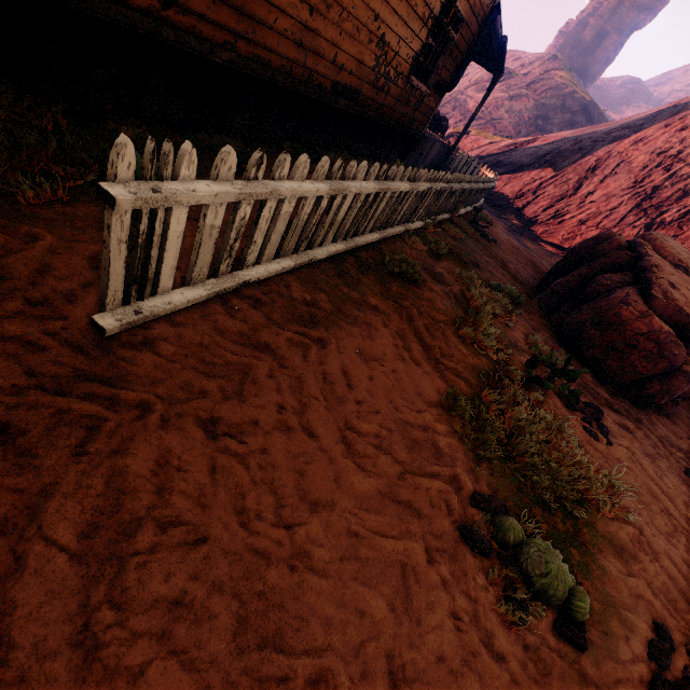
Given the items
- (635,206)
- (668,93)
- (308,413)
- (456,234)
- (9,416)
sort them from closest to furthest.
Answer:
1. (9,416)
2. (308,413)
3. (456,234)
4. (635,206)
5. (668,93)

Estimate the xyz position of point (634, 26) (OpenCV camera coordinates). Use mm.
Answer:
(47328, -52088, 56406)

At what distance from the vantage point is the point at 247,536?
153cm

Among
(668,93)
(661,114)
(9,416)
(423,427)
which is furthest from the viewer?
(668,93)

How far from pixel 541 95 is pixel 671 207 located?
1348 inches

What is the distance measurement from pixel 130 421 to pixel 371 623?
1435 millimetres

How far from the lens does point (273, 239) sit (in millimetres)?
2764

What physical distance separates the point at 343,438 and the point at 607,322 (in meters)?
4.88

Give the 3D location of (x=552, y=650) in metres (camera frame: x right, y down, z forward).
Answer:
(1.09, 1.60, 1.81)

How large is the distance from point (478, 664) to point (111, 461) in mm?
1893

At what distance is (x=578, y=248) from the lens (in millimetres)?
6898

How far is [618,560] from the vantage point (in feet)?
8.34

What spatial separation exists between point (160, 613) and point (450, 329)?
346 centimetres

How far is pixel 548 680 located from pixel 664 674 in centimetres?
100

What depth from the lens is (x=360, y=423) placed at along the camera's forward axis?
2316 mm

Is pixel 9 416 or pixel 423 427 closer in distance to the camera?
pixel 9 416

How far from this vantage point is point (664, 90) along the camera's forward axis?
73375mm

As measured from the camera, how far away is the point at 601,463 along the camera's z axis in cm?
345

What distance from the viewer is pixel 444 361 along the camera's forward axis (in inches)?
132

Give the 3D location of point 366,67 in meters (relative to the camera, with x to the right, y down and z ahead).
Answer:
(0.38, -5.06, 6.29)

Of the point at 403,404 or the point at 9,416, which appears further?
the point at 403,404

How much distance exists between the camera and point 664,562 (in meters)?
2.78

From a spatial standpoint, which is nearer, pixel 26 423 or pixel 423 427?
pixel 26 423
